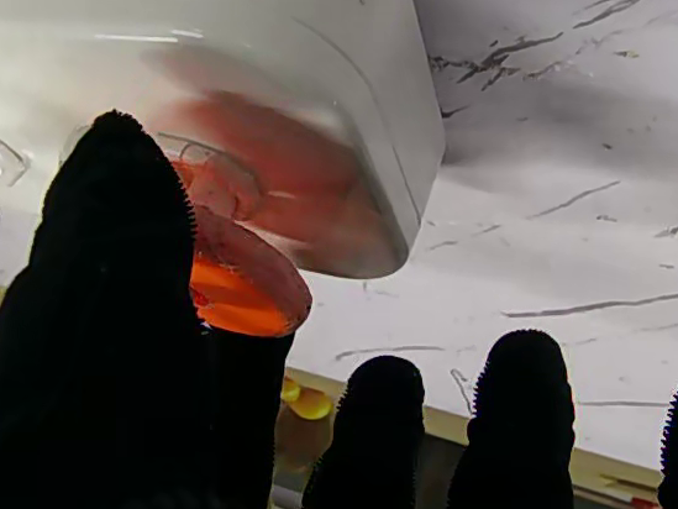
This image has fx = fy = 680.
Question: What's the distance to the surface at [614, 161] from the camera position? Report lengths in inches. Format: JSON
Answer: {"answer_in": 5.7}

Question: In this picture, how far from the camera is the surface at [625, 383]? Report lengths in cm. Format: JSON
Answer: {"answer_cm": 26.4}

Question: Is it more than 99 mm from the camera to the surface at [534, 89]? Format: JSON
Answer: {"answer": true}

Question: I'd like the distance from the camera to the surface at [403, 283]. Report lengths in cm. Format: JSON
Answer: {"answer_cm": 25.0}

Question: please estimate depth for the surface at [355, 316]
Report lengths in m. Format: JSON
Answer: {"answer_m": 0.309}

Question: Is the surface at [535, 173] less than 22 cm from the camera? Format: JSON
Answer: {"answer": true}

